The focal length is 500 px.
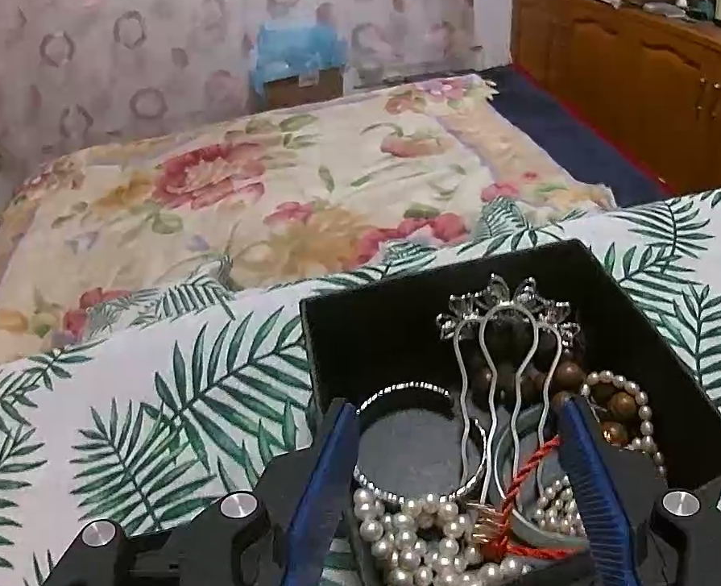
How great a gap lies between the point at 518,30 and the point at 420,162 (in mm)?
1406

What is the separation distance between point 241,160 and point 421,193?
45.0 centimetres

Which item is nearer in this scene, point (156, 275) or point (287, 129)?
point (156, 275)

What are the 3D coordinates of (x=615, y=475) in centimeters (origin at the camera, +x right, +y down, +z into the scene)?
(4.7, 3.5, 8.0)

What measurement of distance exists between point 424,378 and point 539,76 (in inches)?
81.03

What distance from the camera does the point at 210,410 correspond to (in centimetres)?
23.5

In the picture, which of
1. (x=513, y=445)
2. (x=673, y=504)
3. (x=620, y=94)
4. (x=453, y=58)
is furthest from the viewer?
(x=453, y=58)

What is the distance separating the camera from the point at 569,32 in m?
1.60

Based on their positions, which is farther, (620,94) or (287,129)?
(620,94)

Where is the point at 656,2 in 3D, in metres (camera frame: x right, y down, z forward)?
(0.932, -0.981, 1.218)

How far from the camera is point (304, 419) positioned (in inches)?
8.84

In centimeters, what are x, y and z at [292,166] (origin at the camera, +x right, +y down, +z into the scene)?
(-15.3, -26.8, 103.9)

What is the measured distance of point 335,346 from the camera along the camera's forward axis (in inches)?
8.19

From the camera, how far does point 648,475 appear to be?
0.258ft

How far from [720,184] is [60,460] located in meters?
1.56

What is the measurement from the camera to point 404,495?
18.7 cm

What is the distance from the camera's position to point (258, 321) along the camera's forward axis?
0.27 metres

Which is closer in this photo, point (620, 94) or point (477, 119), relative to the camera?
point (477, 119)

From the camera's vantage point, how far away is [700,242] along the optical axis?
0.28m

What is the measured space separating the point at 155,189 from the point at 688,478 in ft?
3.65

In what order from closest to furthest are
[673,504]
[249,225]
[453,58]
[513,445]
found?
[673,504] → [513,445] → [249,225] → [453,58]

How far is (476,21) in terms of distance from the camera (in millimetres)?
1916

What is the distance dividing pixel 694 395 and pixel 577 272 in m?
0.08
